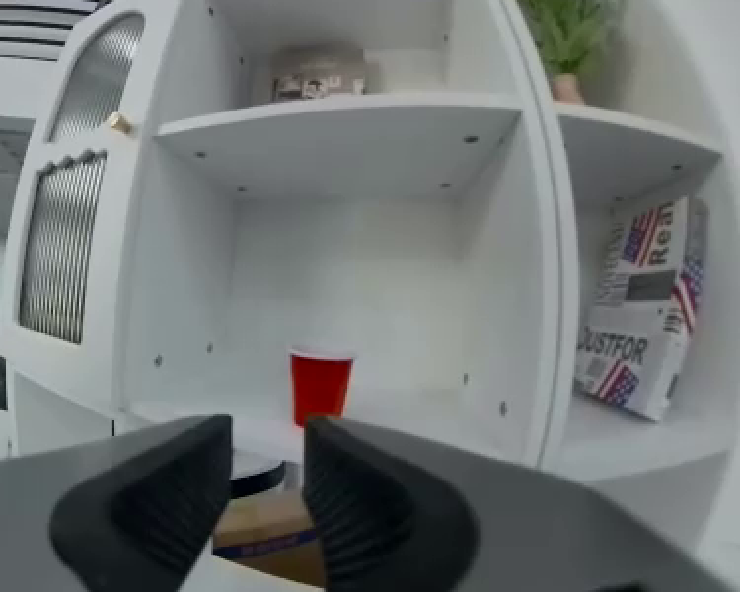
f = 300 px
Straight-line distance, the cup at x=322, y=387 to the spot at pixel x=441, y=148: 0.286 meters.
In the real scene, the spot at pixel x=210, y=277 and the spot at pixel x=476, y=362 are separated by 0.399 meters, point to point.
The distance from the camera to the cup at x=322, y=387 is 0.279 meters.
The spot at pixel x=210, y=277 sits 0.415 meters from the camera.
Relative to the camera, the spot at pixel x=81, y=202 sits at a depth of 0.242 meters.
